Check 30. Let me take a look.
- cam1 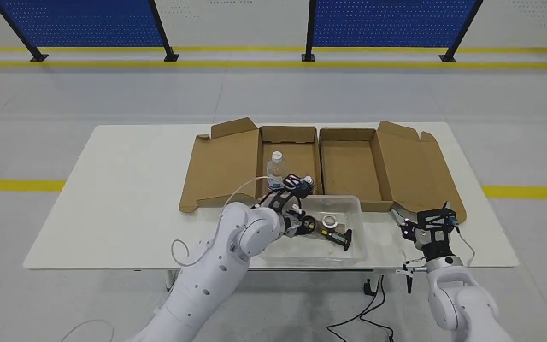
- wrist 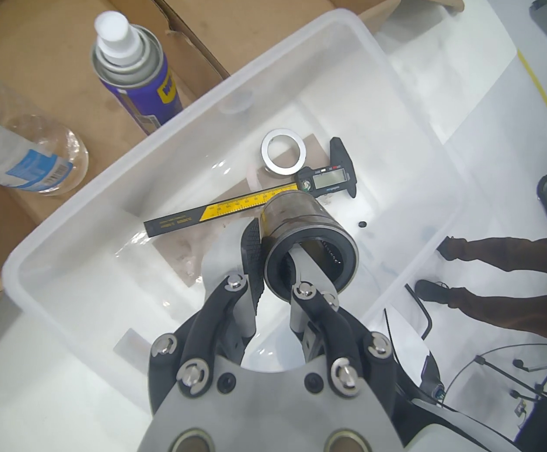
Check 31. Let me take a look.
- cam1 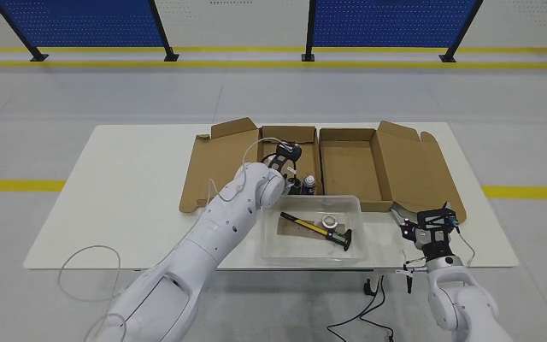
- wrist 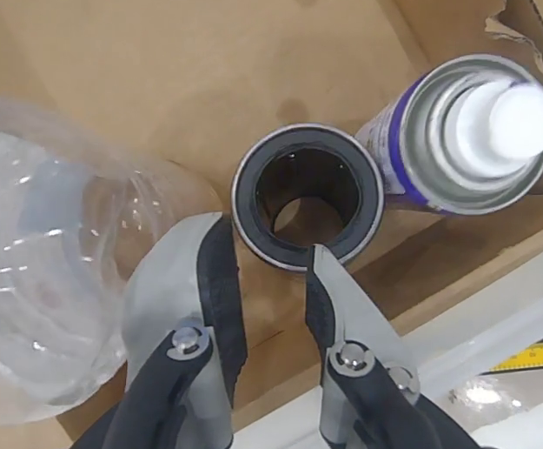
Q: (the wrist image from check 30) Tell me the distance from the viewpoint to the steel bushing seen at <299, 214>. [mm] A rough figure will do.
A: 124 millimeters from the camera.
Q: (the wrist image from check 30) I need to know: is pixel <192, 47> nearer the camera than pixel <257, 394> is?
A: No.
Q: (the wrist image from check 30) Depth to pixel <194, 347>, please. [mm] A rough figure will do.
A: Looks like 67 millimeters.
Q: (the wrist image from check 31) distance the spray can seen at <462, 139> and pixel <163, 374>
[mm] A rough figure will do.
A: I get 89 millimeters.
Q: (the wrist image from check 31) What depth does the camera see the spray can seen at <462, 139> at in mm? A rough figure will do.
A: Its depth is about 104 millimeters.
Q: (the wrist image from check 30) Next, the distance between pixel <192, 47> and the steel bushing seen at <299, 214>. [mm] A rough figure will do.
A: ~162 millimeters
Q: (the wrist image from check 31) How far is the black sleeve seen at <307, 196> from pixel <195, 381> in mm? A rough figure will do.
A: The distance is about 133 millimeters.
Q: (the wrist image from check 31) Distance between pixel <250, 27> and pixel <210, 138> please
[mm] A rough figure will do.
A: 57 millimeters or so.
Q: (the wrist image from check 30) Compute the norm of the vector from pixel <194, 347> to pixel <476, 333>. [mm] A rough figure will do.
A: About 1828 millimeters, straight-line.
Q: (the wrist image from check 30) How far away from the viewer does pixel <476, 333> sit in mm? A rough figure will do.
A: 1196 millimeters or so.
